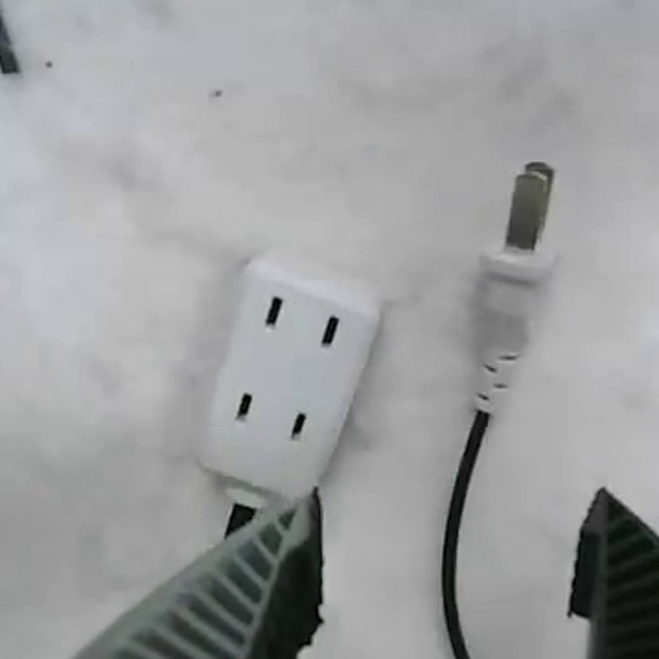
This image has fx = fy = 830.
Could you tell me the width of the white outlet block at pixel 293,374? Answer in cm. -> 2.9 cm, roughly.
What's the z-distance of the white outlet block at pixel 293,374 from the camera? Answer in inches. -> Maybe 6.9 in.
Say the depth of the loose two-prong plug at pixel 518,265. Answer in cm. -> I'd estimate 18.4 cm.
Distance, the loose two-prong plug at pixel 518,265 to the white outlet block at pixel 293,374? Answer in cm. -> About 5.5 cm.
